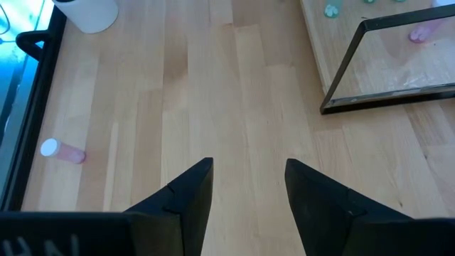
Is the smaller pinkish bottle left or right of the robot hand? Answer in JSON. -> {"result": "left"}
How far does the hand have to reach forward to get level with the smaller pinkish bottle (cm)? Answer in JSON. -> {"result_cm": 20.8}
